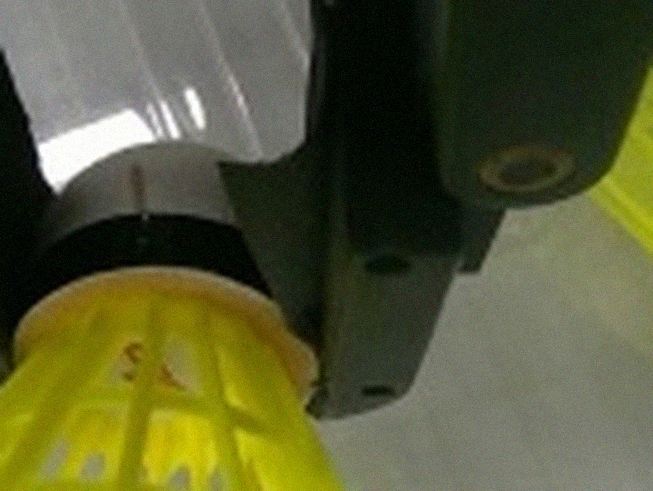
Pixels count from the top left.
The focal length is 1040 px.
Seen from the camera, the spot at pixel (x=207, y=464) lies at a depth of 70 millimeters.
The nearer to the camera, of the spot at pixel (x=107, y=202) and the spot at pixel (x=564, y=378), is the spot at pixel (x=107, y=202).
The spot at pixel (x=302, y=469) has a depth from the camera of 75 millimeters.
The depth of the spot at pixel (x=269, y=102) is 140 millimeters.
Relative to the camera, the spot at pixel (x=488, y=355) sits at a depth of 131 millimeters.
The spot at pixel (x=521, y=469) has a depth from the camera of 128 millimeters.
